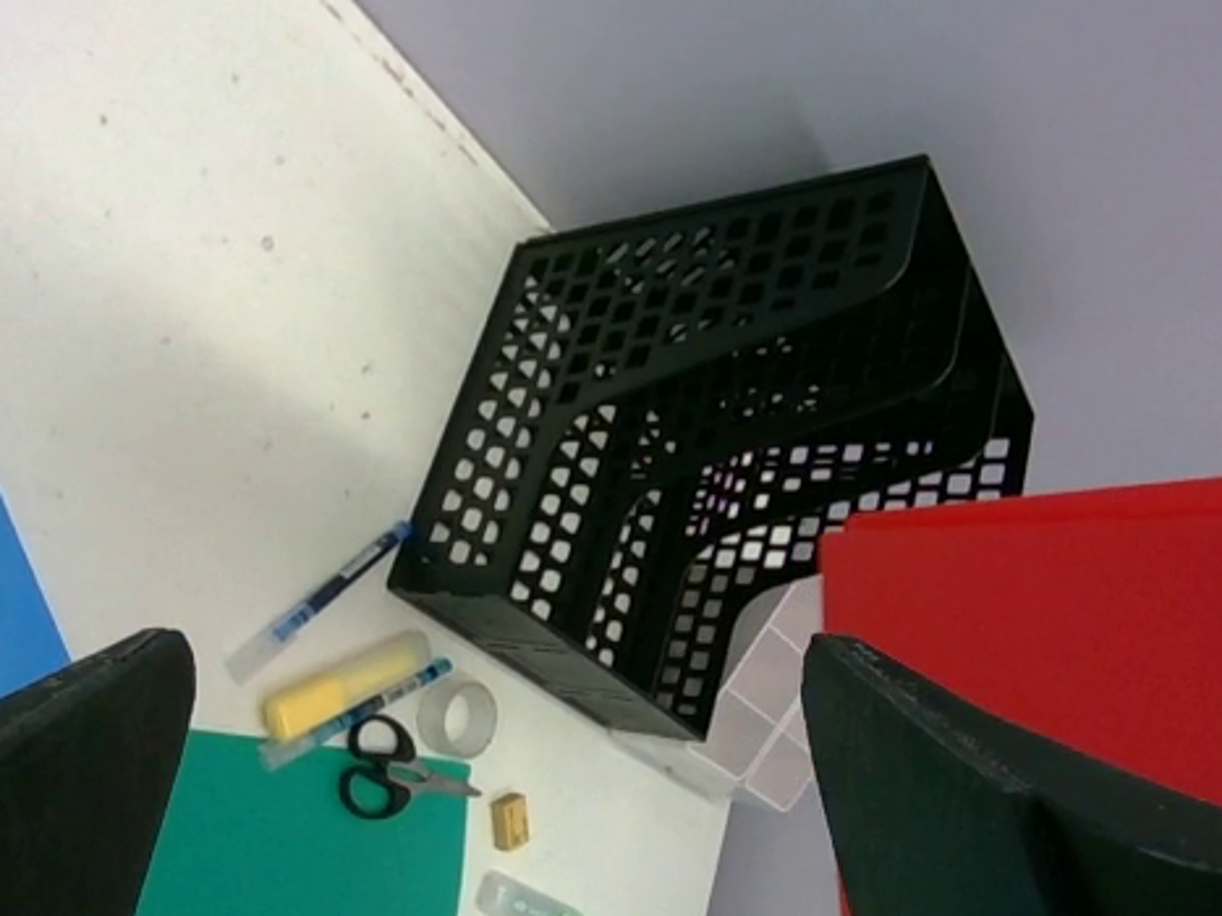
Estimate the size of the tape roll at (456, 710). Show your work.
Physical size: about 4.6 cm
Edges: (457, 681), (457, 757)
Apparent size = 757 - 681 = 76 px
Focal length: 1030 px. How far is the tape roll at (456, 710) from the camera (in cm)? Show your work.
Depth = focal length * physical size / apparent size = 1030 * 4.6 / 76 = 62.3 cm
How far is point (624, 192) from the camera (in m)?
0.665
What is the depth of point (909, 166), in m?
0.518
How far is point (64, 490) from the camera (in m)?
0.448
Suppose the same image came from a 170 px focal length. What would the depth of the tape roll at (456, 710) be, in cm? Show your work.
Depth = focal length * physical size / apparent size = 170 * 4.6 / 76 = 10.3 cm
